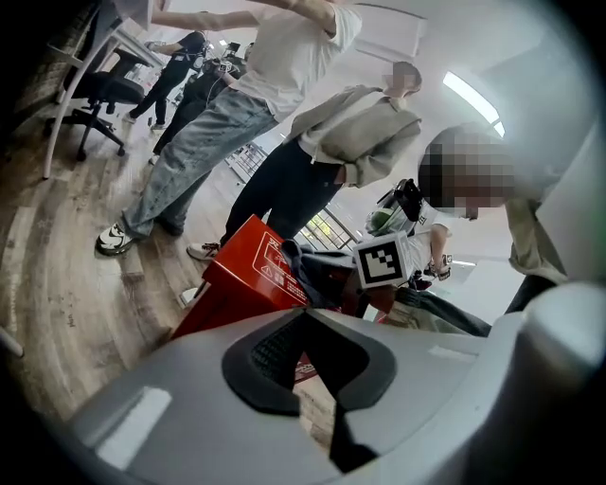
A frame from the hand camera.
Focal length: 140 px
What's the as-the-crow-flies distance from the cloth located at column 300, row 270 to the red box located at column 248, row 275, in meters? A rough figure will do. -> 0.11 m or so.
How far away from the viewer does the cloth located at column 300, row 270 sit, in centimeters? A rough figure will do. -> Close to 25 cm.
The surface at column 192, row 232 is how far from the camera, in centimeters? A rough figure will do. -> Depth: 83 cm.
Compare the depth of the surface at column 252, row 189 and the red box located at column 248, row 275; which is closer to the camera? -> The red box located at column 248, row 275 is closest.
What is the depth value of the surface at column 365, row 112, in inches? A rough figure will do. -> 19 in, roughly.
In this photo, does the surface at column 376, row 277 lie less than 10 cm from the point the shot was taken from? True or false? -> false
